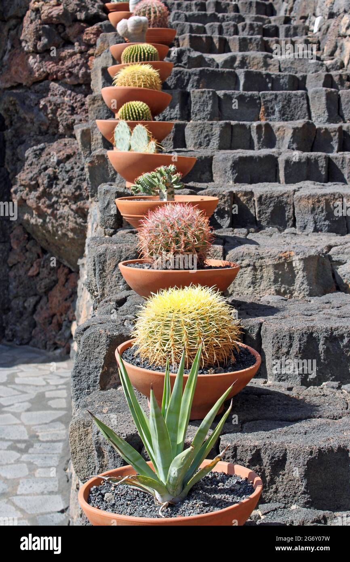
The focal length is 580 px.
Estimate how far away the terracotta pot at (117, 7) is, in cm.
721.1
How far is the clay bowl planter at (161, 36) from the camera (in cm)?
674.2
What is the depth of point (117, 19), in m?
6.938
